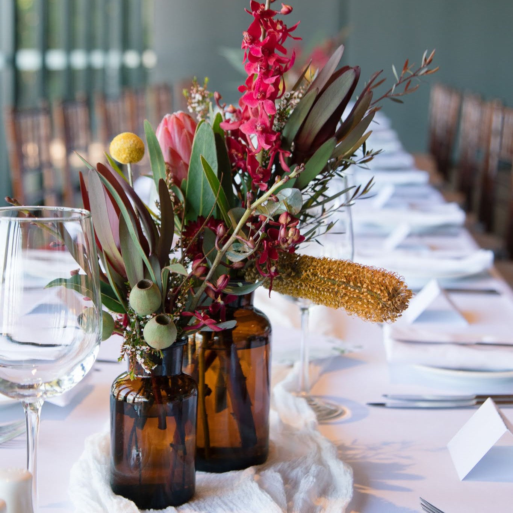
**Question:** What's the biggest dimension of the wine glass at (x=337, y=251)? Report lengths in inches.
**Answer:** 8.7 inches

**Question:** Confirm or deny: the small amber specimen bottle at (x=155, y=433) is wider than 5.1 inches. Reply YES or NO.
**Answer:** NO

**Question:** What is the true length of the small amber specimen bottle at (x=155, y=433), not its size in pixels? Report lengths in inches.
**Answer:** 4.5 inches

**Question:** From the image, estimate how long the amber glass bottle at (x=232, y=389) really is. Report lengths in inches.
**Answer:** 5.3 inches

